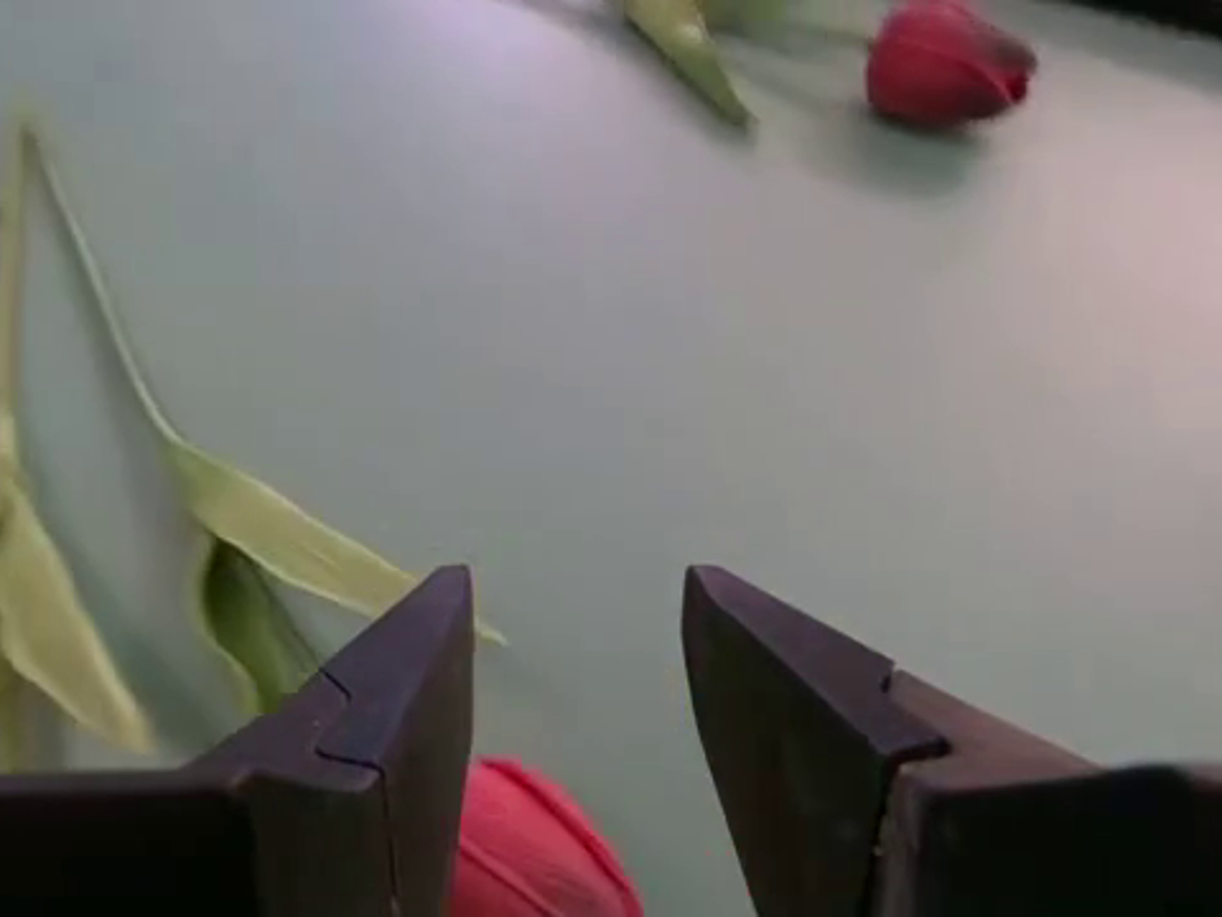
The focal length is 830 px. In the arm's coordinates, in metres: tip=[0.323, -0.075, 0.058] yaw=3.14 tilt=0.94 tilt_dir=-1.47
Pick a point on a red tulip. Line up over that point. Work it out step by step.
Red tulip: pixel (528, 836)
Spot straight below the gripper: (618, 729)
Offset right in the image ≈ -0.016 m
Offset up in the image ≈ -0.021 m
Image right, in the arm's axes = (cos(yaw), sin(yaw)) = (cos(3.14), sin(3.14)) = (-1.000, 0.002)
Image up, in the arm's axes = (-sin(yaw), cos(yaw)) = (-0.002, -1.000)
Move = offset right * image right + offset up * image up = -0.016 * (-1.000, 0.002) + (-0.021) * (-0.002, -1.000) = (0.016, 0.021) m
New position = tip + move = (0.323, -0.075) + (0.016, 0.021) = (0.339, -0.054) m
Distance to move = sqrt(0.016^2 + 0.021^2) = 0.026 m
Already lined up (within 0.02 m)? 0.026 >= 0.02, so no
